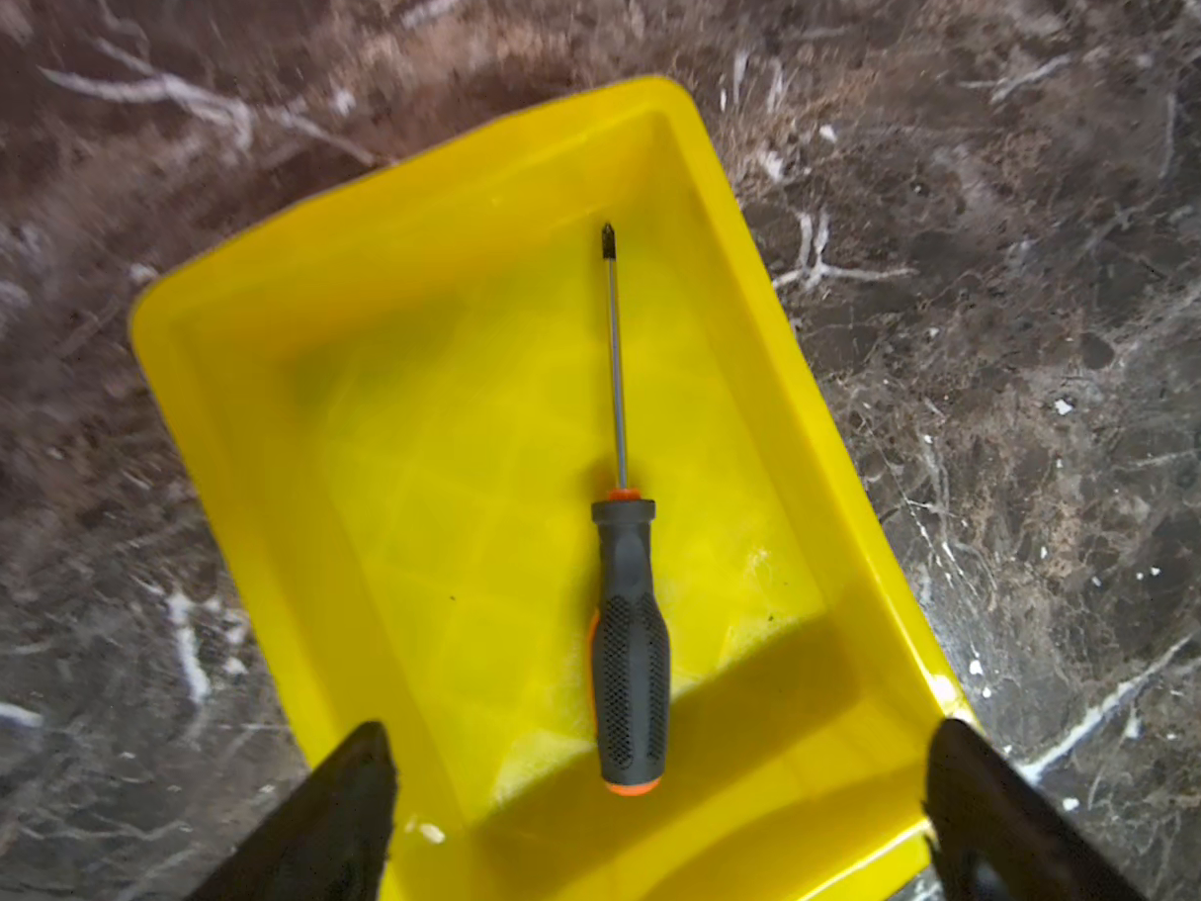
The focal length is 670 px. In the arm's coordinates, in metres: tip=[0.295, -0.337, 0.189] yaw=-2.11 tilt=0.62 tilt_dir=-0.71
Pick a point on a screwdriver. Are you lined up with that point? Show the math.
Screwdriver: pixel (630, 625)
Where the gripper would land if lowered straight down: (604, 596)
Error right in the image ≈ 0.009 m
Error up in the image ≈ -0.009 m
Image right, in the arm's axes = (cos(yaw), sin(yaw)) = (cos(-2.11), sin(-2.11)) = (-0.513, -0.858)
Image up, in the arm's axes = (-sin(yaw), cos(yaw)) = (0.858, -0.513)
Move = error right * image right + error up * image up = 0.009 * (-0.513, -0.858) + (-0.009) * (0.858, -0.513) = (-0.012, -0.003) m
New position = tip + move = (0.295, -0.337) + (-0.012, -0.003) = (0.283, -0.340) m
Length of the move = sqrt((-0.012)^2 + (-0.003)^2) = 0.012 m
Lined up (within 0.02 m)? 0.012 < 0.02, so yes
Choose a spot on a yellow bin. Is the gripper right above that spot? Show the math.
Yellow bin: pixel (242, 419)
Where the gripper would land if lowered straight down: (604, 596)
Error right in the image ≈ -0.116 m
Error up in the image ≈ 0.057 m
Image right, in the arm's axes = (cos(yaw), sin(yaw)) = (cos(-2.11), sin(-2.11)) = (-0.513, -0.858)
Image up, in the arm's axes = (-sin(yaw), cos(yaw)) = (0.858, -0.513)
Move = error right * image right + error up * image up = -0.116 * (-0.513, -0.858) + 0.057 * (0.858, -0.513) = (0.108, 0.070) m
New position = tip + move = (0.295, -0.337) + (0.108, 0.070) = (0.403, -0.267) m
Length of the move = sqrt(0.108^2 + 0.070^2) = 0.129 m
Lined up (within 0.02 m)? 0.129 >= 0.02, so no
